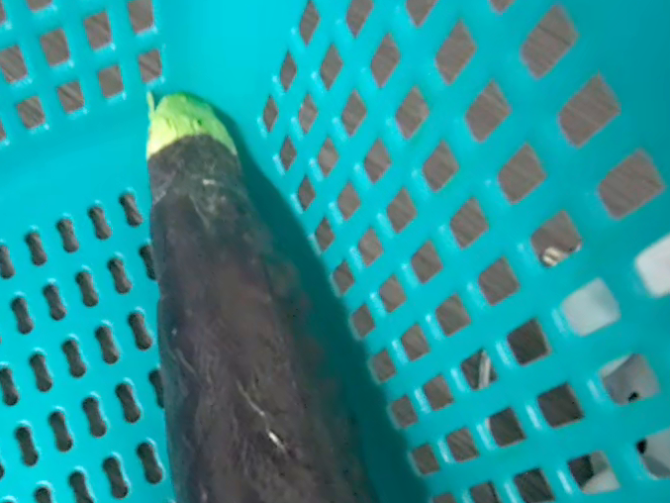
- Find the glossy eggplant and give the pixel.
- [263, 482]
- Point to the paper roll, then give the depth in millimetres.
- I'd need a view that shows the paper roll, and this one doesn't.
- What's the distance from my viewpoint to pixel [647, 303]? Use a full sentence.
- Pixel [647, 303] has a depth from the camera of 94 mm.
